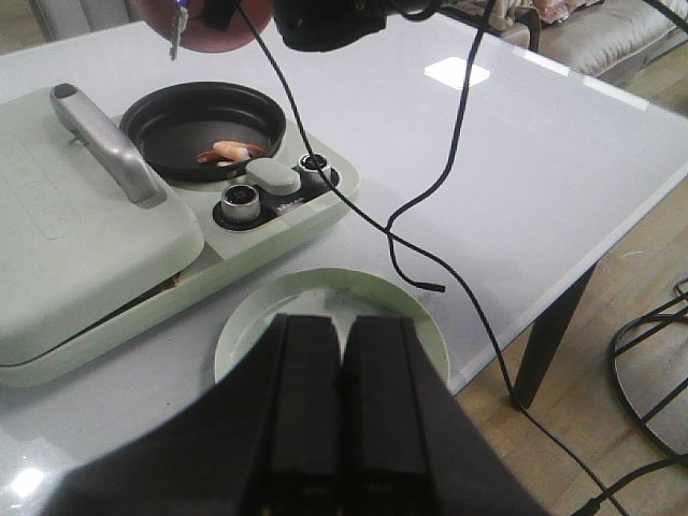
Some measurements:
**Which sits further from the lens, the spot at pixel (x=339, y=290) or the spot at pixel (x=161, y=111)?
1: the spot at pixel (x=339, y=290) 2: the spot at pixel (x=161, y=111)**
2

**how far away is the spot at pixel (x=115, y=423) from the camera in this shot
1: 0.569 m 2: 0.392 m 3: 0.270 m 4: 0.186 m**
2

**quick q: the spot at pixel (x=203, y=376) farther from cam than the spot at pixel (x=288, y=270)?
1: No 2: Yes**
1

**Quick one: depth of the spot at pixel (x=197, y=140)?
1: 0.204 m 2: 0.340 m 3: 0.943 m 4: 0.566 m**
4

**Depth estimate for the spot at pixel (x=285, y=172), please.
1: 0.459 m 2: 0.953 m 3: 0.661 m 4: 1.374 m**
1

